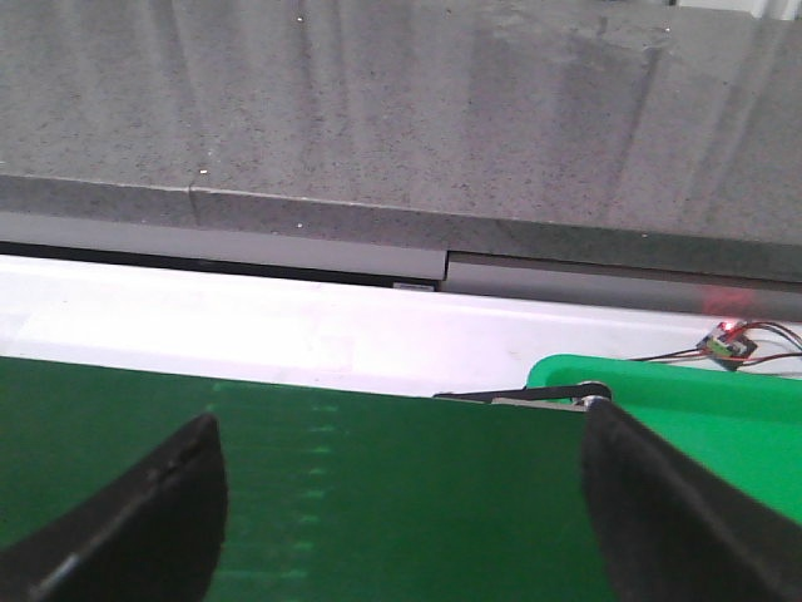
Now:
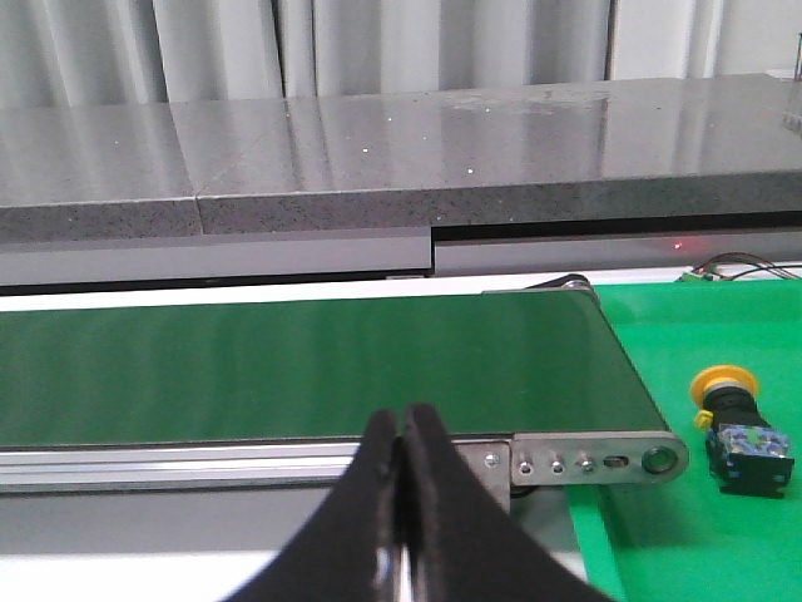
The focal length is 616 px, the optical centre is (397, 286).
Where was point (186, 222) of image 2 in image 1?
[177, 212]
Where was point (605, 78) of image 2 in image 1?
[671, 3]
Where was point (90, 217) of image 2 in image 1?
[71, 194]
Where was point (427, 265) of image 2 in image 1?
[439, 277]
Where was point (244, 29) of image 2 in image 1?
out of view
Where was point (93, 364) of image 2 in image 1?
[73, 470]
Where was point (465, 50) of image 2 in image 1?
out of view
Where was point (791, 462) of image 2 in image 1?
out of view
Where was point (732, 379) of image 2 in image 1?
hidden
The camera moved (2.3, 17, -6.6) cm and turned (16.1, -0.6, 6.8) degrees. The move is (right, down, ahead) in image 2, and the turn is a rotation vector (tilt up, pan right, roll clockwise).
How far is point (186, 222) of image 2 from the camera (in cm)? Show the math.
In image 1: (177, 212)
Lens distortion: small
With the camera's turn undone = (177, 212) rotated by (-16.1, 0.6, -6.8) degrees = (185, 413)
Shift in y = 413 − 222 = 191 px
Pixels from centre = 413 − 286 = 127 px
Depth = (focal length × move down − pixels from centre × move ahead) ÷ shift = (616 × 17 − 127 × (-6.6)) ÷ 191 = (10472 − (-838.2)) ÷ 191 = 11310.2 ÷ 191 = 59.2 cm
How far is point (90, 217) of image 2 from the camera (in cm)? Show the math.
In image 1: (71, 194)
Lens distortion: small
With the camera's turn undone = (71, 194) rotated by (-16.1, 0.6, -6.8) degrees = (79, 407)
Shift in y = 407 − 217 = 190 px
Pixels from centre = 407 − 286 = 121 px
Depth = (focal length × move down − pixels from centre × move ahead) ÷ shift = (616 × 17 − 121 × (-6.6)) ÷ 190 = (10472 − (-798.6)) ÷ 190 = 11270.6 ÷ 190 = 59.3 cm
